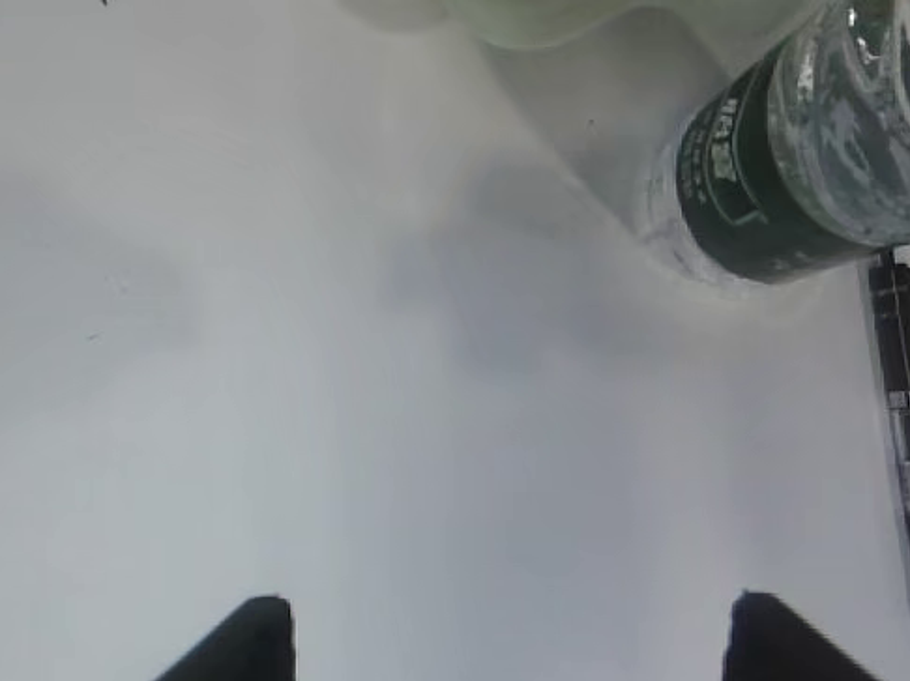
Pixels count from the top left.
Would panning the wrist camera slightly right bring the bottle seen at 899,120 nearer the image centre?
yes
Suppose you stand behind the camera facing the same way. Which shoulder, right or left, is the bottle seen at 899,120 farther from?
left
